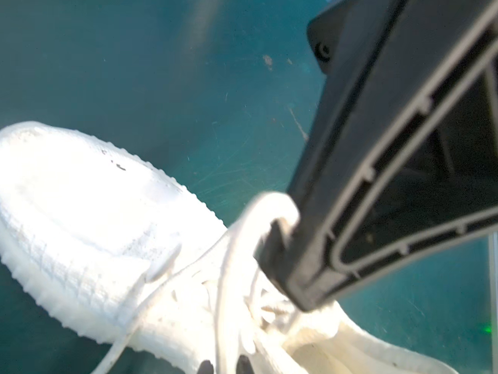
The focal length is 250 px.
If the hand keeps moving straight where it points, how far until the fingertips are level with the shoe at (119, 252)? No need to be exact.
4 centimetres
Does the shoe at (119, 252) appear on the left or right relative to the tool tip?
left
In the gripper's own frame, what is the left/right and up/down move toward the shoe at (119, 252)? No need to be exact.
left by 5 centimetres, then up by 2 centimetres
